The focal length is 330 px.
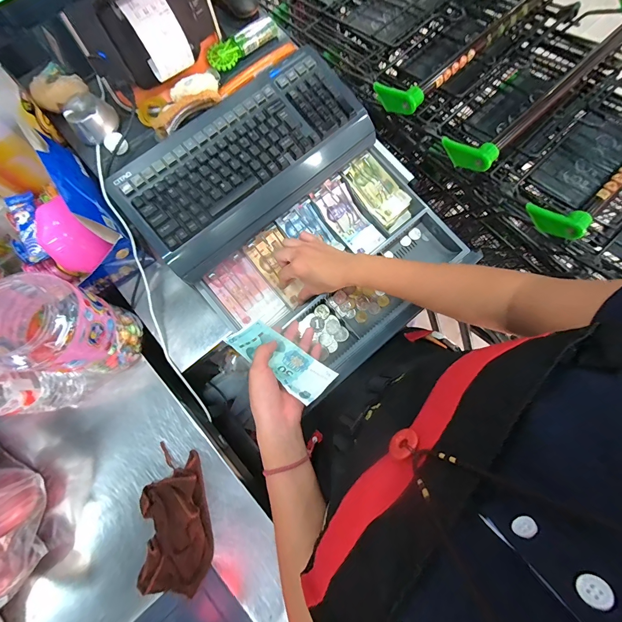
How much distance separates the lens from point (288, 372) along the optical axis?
43.9 cm

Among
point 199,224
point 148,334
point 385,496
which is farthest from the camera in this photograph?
point 148,334

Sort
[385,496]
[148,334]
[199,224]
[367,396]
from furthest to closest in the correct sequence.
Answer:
[148,334] → [199,224] → [367,396] → [385,496]

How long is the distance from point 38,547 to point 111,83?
2.305ft

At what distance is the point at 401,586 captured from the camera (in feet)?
0.615

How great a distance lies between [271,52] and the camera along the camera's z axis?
0.549m

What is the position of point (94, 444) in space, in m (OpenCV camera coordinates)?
(-0.380, 0.234, 0.577)

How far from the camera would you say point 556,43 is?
0.742 metres

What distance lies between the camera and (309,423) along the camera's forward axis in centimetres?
47.5

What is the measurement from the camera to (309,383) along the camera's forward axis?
0.423m

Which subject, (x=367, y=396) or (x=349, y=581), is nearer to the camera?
(x=349, y=581)

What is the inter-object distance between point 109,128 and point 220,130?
7.03 inches

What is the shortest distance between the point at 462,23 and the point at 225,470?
0.989 meters

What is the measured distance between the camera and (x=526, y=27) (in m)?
0.743

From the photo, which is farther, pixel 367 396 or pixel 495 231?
pixel 495 231

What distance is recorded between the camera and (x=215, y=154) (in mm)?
501

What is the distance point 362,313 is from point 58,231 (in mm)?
488

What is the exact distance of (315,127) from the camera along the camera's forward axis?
525 mm

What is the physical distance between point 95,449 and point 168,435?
0.145 m

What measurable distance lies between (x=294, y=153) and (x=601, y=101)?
0.740m

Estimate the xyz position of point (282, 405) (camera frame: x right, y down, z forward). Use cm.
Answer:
(-3.4, 11.1, 38.7)

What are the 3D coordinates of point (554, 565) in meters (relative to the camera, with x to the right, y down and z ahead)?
(0.108, 0.113, 0.146)

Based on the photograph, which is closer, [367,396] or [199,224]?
[367,396]
